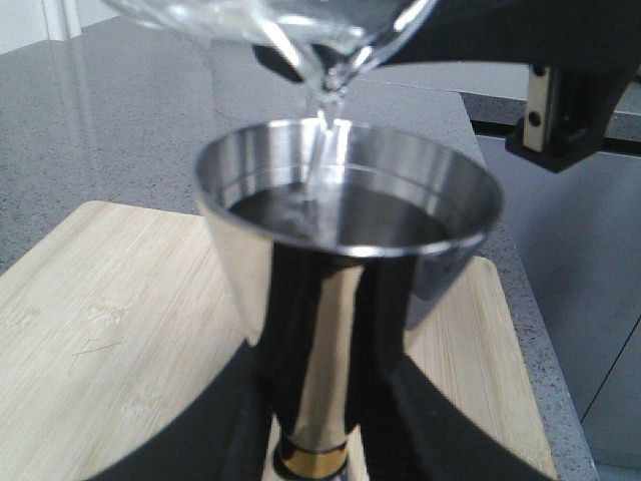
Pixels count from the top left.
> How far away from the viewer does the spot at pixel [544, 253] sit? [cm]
Roughly 84.8 centimetres.
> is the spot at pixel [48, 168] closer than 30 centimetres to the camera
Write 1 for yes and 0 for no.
0
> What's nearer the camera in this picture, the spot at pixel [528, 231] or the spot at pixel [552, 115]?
The spot at pixel [552, 115].
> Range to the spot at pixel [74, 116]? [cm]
Roughly 51.5 centimetres.
